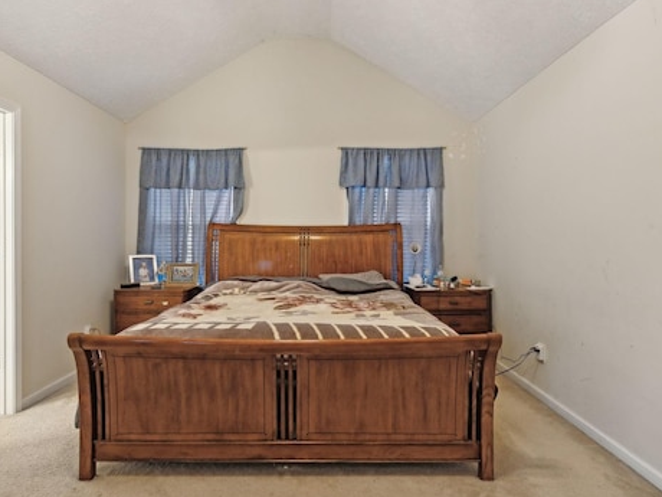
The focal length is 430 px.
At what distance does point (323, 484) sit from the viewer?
79.5 inches

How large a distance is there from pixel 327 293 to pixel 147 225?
2.13m

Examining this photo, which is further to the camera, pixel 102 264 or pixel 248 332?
pixel 102 264

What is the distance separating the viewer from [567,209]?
9.32 ft

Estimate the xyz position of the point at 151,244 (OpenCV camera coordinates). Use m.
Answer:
(-1.88, -0.05, 4.41)

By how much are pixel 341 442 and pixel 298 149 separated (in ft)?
10.4

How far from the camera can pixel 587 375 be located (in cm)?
262

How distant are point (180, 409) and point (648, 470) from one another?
7.47 feet

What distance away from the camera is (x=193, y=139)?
14.6ft

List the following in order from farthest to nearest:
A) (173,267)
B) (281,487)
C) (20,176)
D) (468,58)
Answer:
(173,267)
(468,58)
(20,176)
(281,487)

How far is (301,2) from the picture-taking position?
3807 millimetres

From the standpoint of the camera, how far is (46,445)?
2385 mm

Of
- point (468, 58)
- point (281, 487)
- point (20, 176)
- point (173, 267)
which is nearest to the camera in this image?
point (281, 487)

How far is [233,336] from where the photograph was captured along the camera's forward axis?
2.14m

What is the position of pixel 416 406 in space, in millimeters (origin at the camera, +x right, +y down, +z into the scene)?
(407, 757, 2059)

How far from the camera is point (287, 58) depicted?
14.8 ft

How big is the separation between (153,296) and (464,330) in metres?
2.95

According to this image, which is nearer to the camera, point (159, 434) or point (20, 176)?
point (159, 434)

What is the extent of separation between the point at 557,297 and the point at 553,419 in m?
0.80

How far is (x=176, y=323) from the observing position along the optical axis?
7.77 feet

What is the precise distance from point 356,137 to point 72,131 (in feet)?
8.61

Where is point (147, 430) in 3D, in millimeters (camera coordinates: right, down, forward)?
(-885, 871, 2030)

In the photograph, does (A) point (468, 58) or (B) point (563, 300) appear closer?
(B) point (563, 300)
